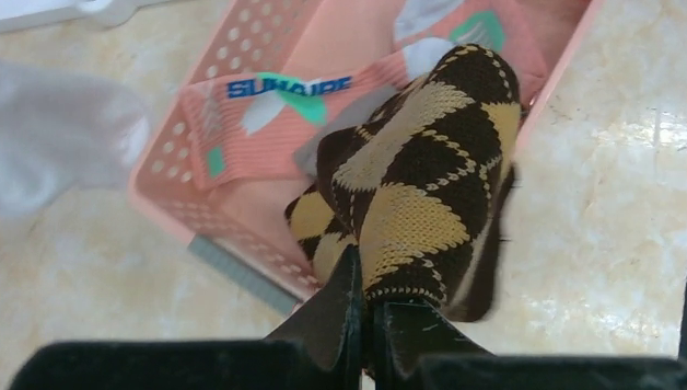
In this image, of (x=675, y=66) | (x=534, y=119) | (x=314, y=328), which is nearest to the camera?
(x=314, y=328)

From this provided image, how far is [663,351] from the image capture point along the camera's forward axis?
11.13 inches

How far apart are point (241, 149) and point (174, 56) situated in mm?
134

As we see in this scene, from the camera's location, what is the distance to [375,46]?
366 millimetres

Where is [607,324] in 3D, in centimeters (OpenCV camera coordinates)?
(17.1, 8.4, 29.4)

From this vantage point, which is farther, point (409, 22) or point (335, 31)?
point (335, 31)

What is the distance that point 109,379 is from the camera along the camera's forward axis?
3.3 centimetres

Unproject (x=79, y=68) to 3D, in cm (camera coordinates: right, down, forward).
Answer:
(-24.6, -11.8, 45.4)

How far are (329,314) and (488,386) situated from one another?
6.3 centimetres

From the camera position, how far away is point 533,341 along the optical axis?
306 mm

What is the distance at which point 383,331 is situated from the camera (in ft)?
0.276

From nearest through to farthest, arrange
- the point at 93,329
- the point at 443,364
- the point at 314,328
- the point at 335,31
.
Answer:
the point at 443,364
the point at 314,328
the point at 335,31
the point at 93,329

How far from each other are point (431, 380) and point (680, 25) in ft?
1.236

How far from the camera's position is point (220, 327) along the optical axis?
0.373 metres

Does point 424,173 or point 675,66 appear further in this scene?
point 675,66

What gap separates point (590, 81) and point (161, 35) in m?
0.359

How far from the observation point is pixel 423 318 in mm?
89

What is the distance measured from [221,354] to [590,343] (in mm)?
323

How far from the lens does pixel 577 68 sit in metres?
0.323

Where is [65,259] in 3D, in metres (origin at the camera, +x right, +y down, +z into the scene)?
(-0.244, 0.056, 0.426)

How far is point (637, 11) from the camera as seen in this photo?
317 mm

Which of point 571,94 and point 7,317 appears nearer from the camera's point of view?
point 571,94

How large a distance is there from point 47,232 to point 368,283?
42.5 centimetres
